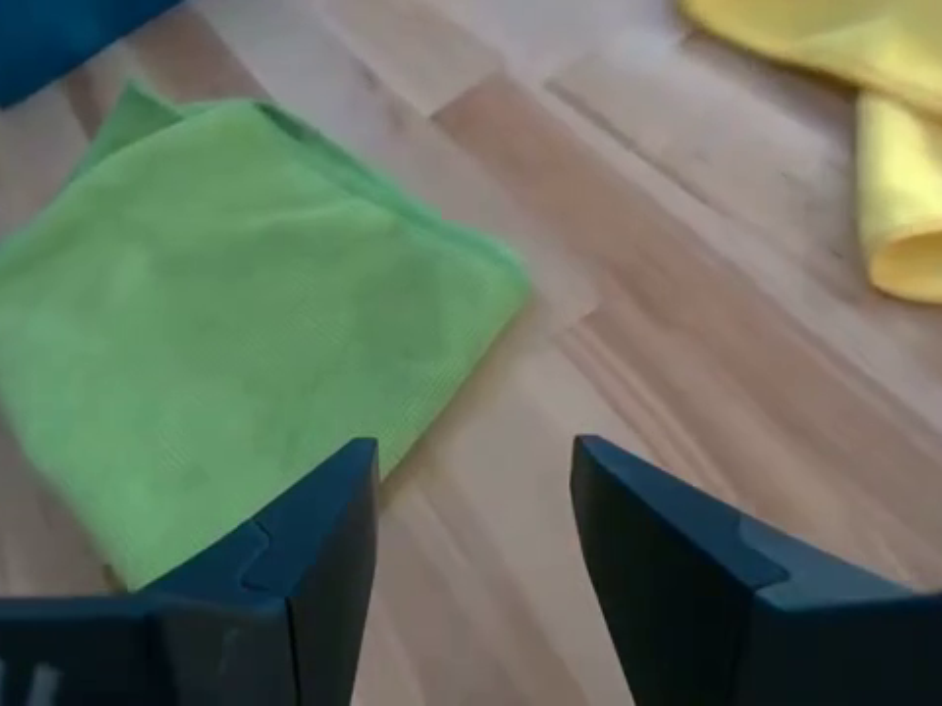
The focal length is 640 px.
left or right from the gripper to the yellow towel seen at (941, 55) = right
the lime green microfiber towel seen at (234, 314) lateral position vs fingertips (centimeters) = left by 7.6
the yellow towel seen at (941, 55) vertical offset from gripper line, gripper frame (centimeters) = up by 7.4
